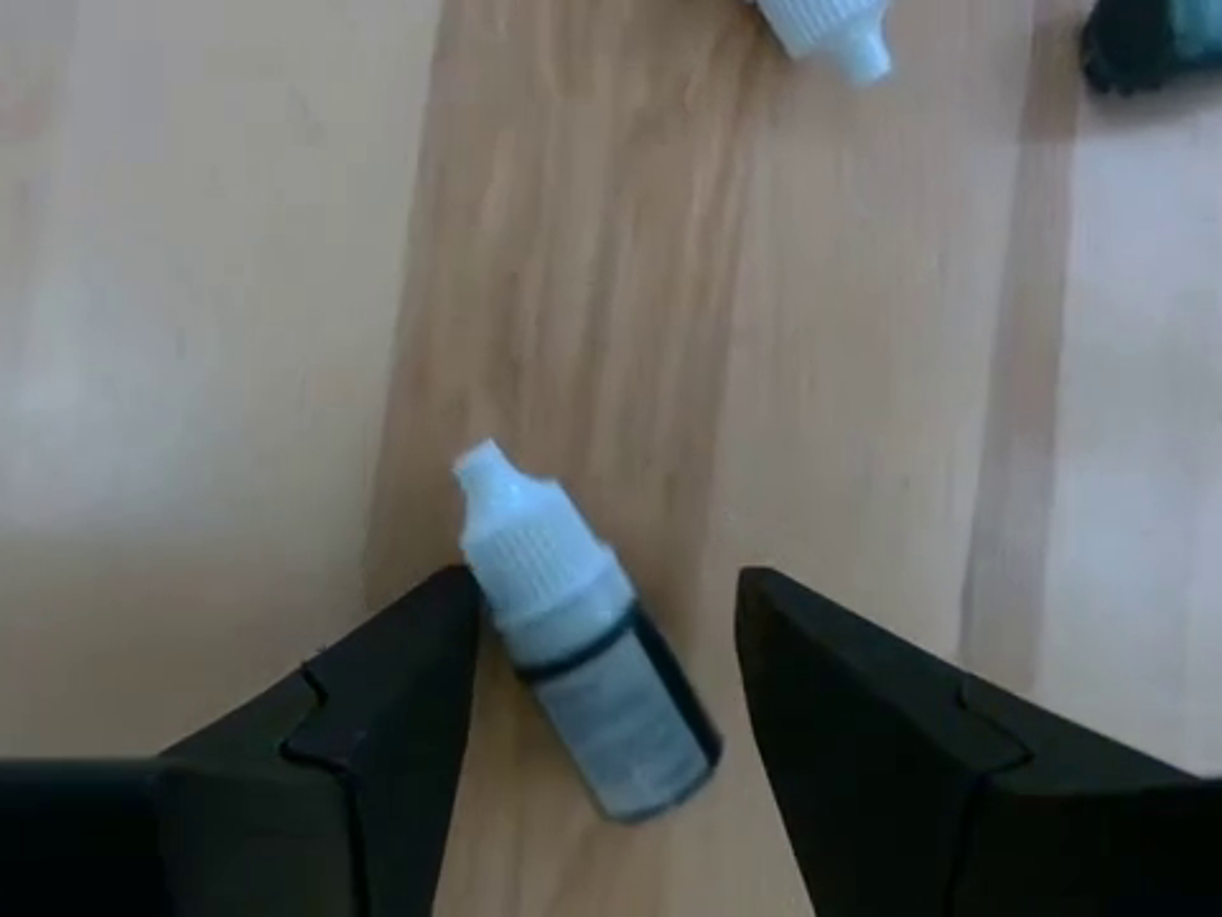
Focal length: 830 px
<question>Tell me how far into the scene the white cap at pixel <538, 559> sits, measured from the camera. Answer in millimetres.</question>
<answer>83</answer>
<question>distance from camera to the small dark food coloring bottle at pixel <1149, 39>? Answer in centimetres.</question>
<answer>10.2</answer>
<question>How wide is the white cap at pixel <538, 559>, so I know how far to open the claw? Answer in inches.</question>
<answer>0.5</answer>
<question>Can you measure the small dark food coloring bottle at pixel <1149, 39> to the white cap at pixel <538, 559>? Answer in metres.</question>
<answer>0.101</answer>
